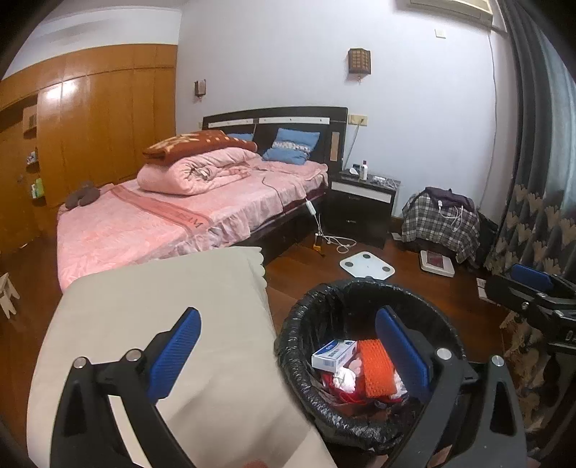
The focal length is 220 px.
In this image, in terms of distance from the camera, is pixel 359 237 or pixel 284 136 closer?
pixel 359 237

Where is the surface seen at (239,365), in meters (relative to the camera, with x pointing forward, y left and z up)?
(0.302, 0.076, -0.188)

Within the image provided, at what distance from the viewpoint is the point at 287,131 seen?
72.28 inches

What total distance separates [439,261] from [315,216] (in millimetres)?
989

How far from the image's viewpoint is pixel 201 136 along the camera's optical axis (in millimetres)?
1227

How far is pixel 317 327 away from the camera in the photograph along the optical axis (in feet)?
1.31

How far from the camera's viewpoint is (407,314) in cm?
41.6

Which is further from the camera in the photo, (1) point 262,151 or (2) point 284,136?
(1) point 262,151

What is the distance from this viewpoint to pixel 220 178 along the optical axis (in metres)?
1.30

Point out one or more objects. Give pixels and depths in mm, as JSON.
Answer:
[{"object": "bed", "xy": [187, 216], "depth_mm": 939}]

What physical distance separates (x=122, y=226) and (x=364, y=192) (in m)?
1.49

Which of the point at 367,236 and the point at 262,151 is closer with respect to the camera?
the point at 367,236

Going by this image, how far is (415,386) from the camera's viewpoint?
65 millimetres

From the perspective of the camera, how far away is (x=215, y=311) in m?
0.40

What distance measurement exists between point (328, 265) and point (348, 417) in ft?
3.96

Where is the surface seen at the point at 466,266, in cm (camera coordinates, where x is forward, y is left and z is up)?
(129.7, -138.8, -16.1)

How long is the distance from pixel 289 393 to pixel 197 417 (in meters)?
0.14

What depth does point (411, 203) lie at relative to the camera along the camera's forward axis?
140.0cm
